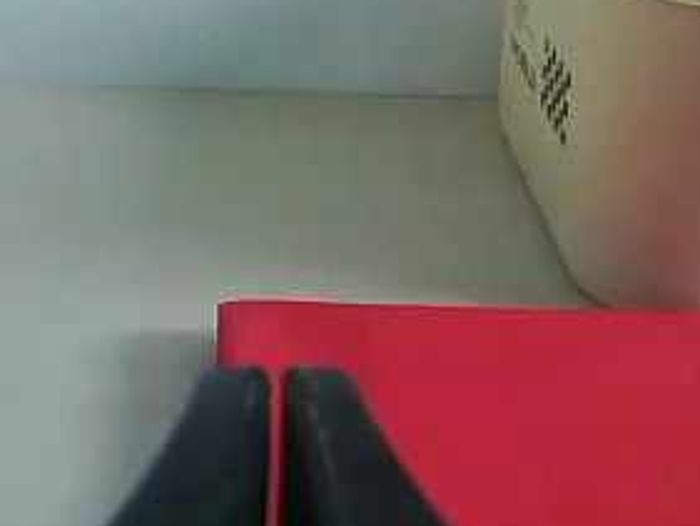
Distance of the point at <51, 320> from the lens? 0.499 m
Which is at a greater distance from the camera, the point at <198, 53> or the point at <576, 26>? The point at <198, 53>
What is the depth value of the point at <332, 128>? 0.671 m
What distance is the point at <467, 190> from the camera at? 0.620 m
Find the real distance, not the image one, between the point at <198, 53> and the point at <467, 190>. 0.182 m
